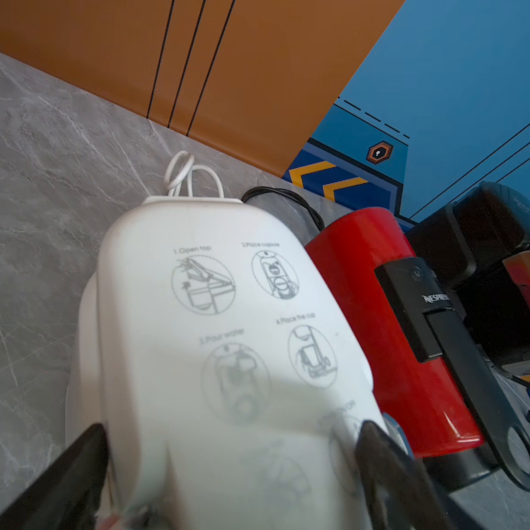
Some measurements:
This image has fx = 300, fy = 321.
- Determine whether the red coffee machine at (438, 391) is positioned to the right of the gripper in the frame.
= Yes.
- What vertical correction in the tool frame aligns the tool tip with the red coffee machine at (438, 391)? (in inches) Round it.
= down: 3
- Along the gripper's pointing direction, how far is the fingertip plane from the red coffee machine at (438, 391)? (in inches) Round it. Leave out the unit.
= 3
